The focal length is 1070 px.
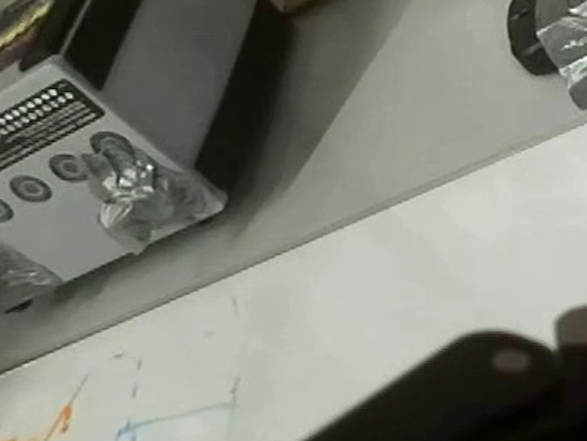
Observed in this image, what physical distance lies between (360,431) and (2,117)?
585 millimetres

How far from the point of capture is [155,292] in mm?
747

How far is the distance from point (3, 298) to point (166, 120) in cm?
20.6

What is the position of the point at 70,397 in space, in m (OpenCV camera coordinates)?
(-0.137, 0.112, 0.737)

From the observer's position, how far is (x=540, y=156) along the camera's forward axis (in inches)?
21.69

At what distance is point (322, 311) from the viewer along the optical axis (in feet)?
1.98

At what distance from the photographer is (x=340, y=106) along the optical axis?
2.402 ft

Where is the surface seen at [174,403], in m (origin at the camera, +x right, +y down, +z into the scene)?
(-0.064, 0.104, 0.648)

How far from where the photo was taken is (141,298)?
75.7 centimetres

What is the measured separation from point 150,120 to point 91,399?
0.608ft

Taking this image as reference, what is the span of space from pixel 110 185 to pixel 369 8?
9.34 inches

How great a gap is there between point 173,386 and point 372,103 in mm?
215

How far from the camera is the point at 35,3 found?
726 mm

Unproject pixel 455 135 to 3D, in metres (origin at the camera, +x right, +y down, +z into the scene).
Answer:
(0.094, -0.049, 0.617)

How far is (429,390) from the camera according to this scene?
115mm

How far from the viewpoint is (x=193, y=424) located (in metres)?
0.62

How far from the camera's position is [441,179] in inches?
23.65

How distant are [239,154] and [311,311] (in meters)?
0.15
